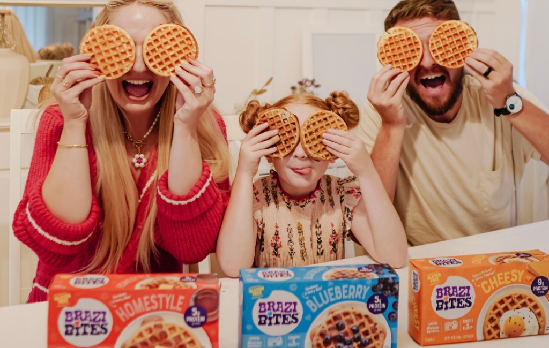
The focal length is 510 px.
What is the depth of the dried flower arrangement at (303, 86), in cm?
295.7
